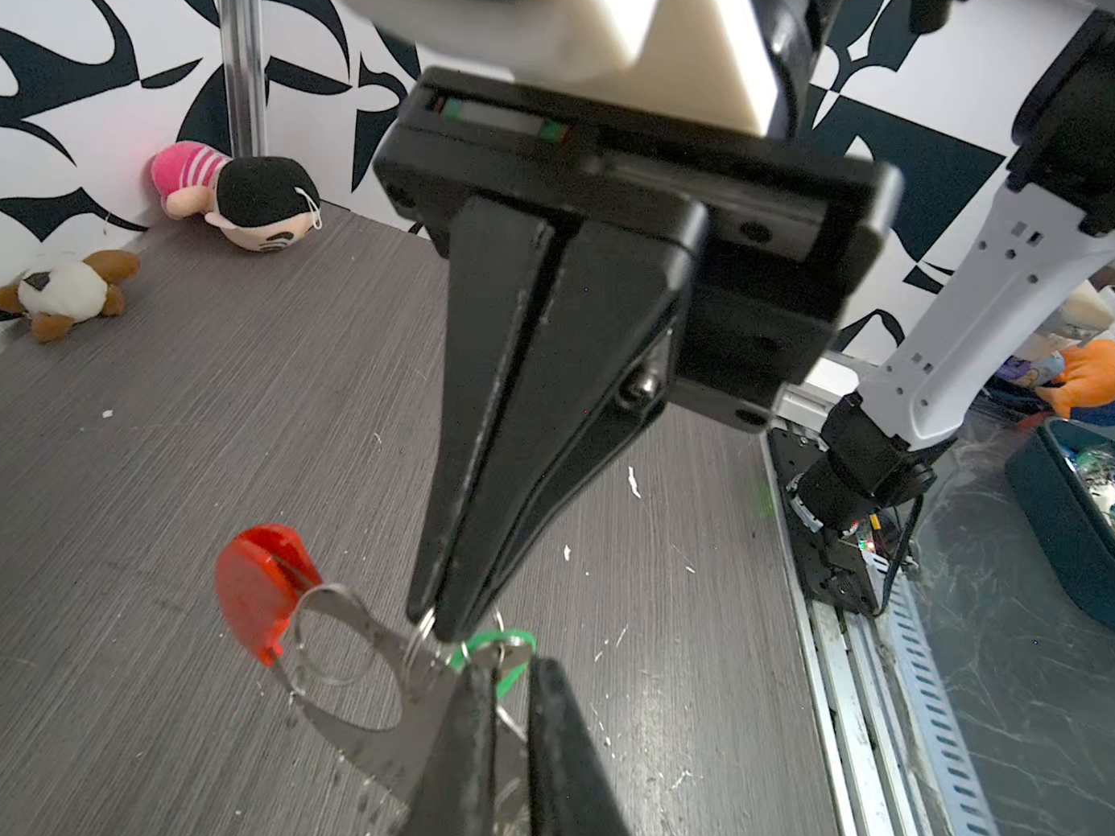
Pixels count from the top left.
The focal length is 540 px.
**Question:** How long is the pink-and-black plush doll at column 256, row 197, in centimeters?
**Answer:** 18.0 centimeters.

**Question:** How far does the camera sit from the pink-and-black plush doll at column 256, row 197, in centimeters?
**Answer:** 56.2 centimeters.

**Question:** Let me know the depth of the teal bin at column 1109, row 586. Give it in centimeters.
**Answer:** 55.4 centimeters.

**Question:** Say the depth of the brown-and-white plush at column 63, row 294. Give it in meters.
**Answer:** 0.465 meters.

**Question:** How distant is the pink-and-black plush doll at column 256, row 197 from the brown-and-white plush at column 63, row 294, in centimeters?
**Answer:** 19.1 centimeters.

